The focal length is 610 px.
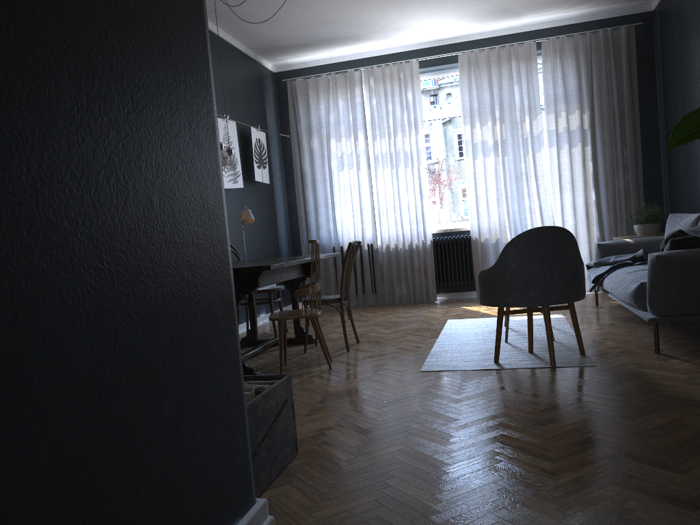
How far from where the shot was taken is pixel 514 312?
145 inches

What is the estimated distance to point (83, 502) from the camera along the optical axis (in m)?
1.11

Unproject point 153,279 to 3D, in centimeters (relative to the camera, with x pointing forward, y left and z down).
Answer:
(139, 45, 2)

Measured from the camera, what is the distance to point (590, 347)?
3902mm

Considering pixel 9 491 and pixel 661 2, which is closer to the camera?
pixel 9 491

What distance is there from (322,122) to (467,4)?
7.05 feet

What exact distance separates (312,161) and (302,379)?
13.4ft

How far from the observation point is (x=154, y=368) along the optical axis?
1365mm

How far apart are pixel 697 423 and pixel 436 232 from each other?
487 centimetres

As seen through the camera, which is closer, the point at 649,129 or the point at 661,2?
the point at 661,2

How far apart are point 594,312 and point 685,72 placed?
238cm

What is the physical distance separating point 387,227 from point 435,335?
2492 mm

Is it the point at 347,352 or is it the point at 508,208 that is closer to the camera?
the point at 347,352

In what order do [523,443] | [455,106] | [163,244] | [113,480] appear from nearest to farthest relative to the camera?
[113,480], [163,244], [523,443], [455,106]

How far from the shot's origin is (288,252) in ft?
24.6

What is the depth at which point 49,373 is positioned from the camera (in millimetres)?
1054

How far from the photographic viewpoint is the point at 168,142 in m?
1.49

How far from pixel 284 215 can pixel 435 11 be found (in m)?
2.91

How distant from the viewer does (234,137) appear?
599 centimetres

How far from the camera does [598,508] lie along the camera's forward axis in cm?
176

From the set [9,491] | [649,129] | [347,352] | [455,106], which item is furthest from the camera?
[455,106]

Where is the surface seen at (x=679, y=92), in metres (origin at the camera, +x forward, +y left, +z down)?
(5.75, -3.12, -1.70)

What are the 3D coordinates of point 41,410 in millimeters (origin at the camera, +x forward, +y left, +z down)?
(1030, 524, 235)
